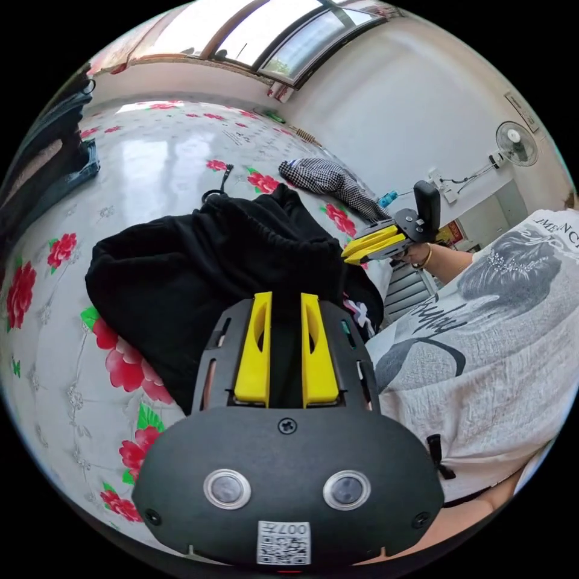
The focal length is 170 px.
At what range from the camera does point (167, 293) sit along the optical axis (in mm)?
210

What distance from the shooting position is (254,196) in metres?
0.448

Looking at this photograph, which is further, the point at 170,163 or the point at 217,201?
the point at 170,163

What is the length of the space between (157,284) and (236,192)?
0.344 metres

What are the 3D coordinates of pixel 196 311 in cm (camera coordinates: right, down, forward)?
(-13.8, 2.5, 22.6)

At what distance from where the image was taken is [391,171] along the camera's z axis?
113.5cm

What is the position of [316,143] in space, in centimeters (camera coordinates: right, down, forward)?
(26.4, -154.0, 131.6)

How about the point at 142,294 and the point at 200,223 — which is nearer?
the point at 142,294

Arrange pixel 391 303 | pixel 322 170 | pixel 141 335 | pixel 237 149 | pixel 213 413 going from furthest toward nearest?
pixel 391 303 → pixel 322 170 → pixel 237 149 → pixel 141 335 → pixel 213 413

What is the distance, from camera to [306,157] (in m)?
0.943

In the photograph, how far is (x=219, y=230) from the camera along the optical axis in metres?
0.255

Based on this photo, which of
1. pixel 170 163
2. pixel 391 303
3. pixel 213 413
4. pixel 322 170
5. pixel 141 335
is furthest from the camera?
pixel 391 303

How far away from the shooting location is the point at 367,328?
1.437 ft

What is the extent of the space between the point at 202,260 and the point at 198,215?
0.088 meters

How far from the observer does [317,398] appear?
6.1 cm

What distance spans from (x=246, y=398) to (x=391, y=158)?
1844mm

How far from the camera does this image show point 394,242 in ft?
0.778

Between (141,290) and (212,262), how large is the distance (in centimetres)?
11.8

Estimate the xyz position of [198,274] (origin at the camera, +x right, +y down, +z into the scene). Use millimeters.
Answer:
(-148, -32, 247)

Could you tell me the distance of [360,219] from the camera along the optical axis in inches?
34.31

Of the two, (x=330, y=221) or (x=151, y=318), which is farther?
(x=330, y=221)

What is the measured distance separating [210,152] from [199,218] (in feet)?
1.435

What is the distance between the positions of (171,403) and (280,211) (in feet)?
1.395
